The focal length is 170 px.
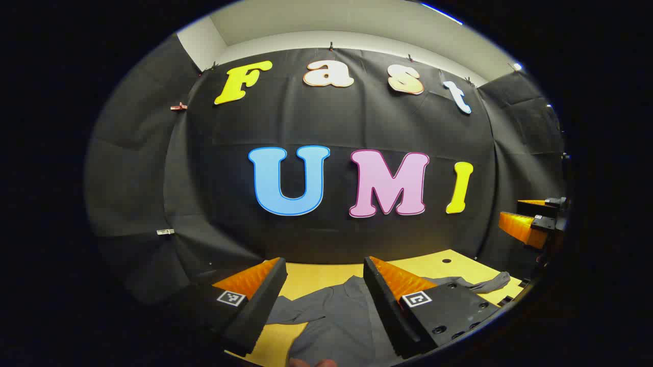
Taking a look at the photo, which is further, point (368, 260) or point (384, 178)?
point (384, 178)

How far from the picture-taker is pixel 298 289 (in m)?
0.510

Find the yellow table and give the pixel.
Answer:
[316, 278]

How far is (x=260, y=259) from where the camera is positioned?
740 mm

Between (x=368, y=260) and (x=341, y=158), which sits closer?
(x=368, y=260)

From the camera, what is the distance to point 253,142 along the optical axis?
0.632 metres

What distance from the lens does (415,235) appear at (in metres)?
0.675

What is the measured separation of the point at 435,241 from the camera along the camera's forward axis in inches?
26.82

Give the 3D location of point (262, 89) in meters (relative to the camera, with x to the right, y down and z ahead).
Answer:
(-0.303, -0.537, 0.610)

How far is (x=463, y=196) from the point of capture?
64.9 centimetres

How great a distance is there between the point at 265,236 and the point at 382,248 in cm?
55.6

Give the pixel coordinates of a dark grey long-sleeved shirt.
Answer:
(331, 321)

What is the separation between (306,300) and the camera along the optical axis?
44.3 cm

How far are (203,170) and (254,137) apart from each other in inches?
12.61

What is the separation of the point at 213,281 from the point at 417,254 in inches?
42.01

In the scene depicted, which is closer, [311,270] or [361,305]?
[361,305]

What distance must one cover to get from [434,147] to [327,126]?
1.703 ft

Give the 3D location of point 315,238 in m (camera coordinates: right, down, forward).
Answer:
(-0.047, 0.258, 0.692)

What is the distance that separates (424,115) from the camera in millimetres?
619
